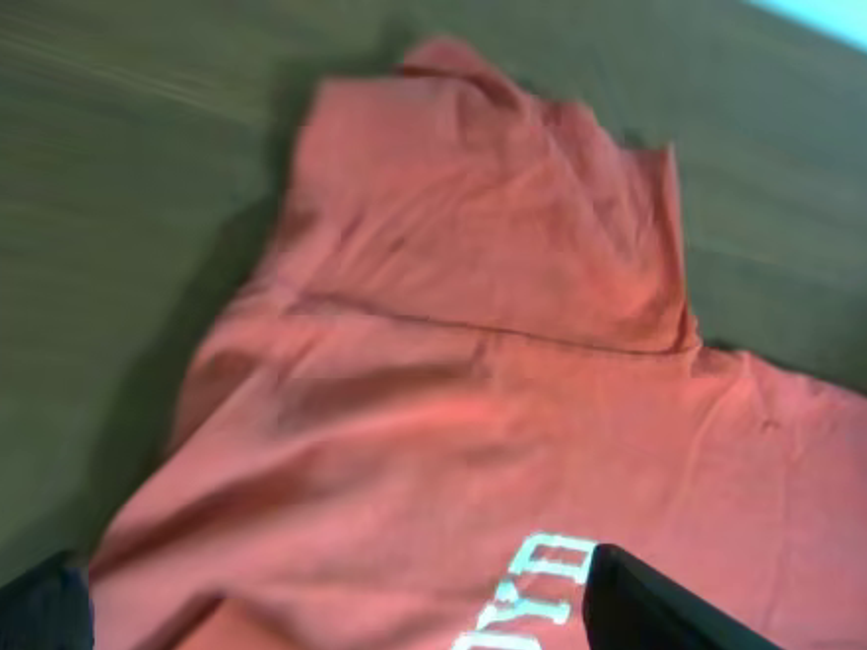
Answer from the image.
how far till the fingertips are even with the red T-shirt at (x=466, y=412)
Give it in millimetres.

170 millimeters

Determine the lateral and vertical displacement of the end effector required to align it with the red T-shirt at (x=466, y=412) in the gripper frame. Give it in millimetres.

right by 54 millimeters and down by 73 millimeters

